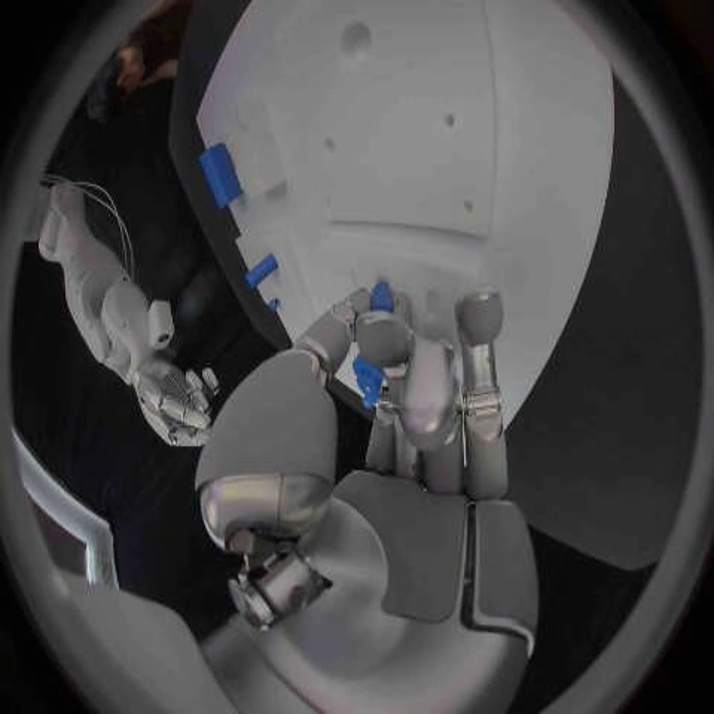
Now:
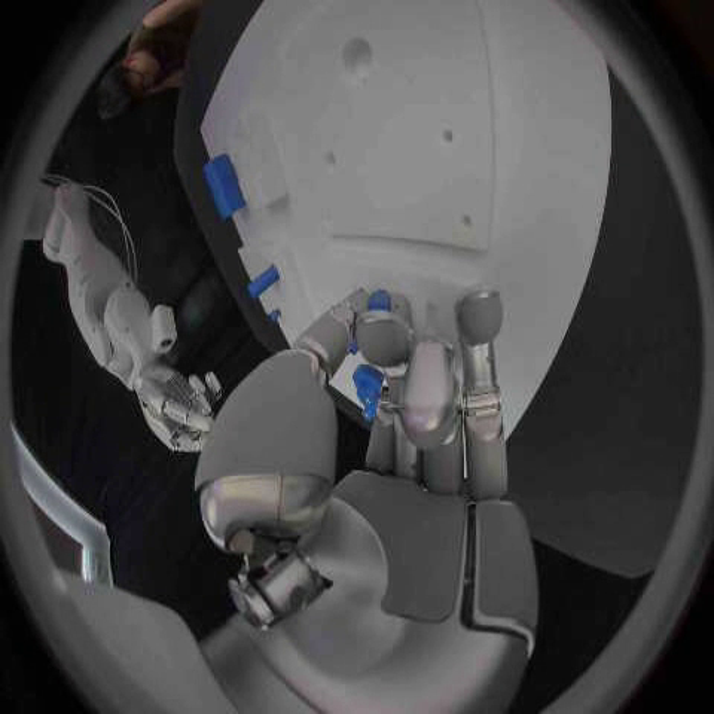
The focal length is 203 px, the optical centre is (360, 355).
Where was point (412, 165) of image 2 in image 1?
[413, 150]
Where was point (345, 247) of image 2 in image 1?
[344, 234]
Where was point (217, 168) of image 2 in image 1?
[214, 157]
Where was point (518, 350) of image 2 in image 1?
[518, 338]
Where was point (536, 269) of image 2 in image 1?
[537, 257]
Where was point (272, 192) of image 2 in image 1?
[270, 179]
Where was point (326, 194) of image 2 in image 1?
[325, 180]
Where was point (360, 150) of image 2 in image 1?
[360, 136]
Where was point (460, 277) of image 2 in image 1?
[461, 264]
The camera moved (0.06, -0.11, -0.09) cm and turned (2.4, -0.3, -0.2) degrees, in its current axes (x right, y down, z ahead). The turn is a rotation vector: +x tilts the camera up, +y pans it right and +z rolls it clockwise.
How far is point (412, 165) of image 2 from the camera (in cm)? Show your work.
Match in image 1: (413, 150)
Lens distortion: too large to triangulate
Estimated depth: about 7.8 cm
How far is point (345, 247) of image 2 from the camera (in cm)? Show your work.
Match in image 1: (344, 234)
Lens distortion: too large to triangulate
Estimated depth: about 14.7 cm
